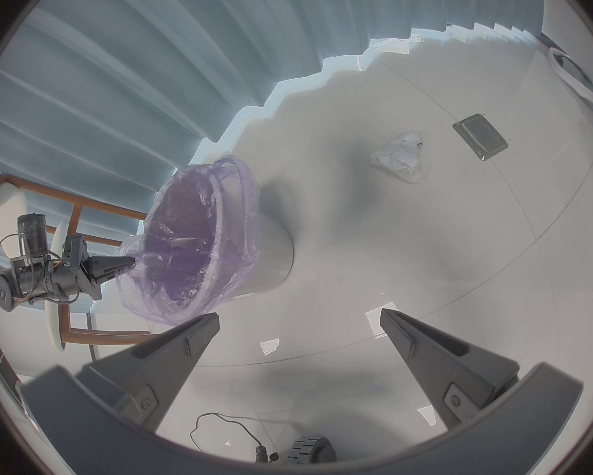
Tell which is farther away: point (278, 108) or point (341, 130). point (278, 108)
Where along the depth axis is point (321, 378), counting from the camera (centimeters)? A rough figure will do. 32
What's the depth of point (296, 350) in this frame (centimeters)? A rough figure will do. 36
